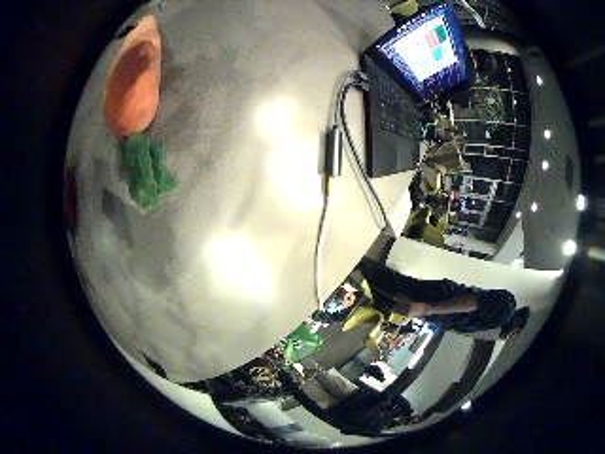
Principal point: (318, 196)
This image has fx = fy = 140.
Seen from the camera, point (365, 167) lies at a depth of 25.3 cm.
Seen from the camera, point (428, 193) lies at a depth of 253.0 cm.
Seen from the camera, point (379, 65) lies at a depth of 22.9 cm.
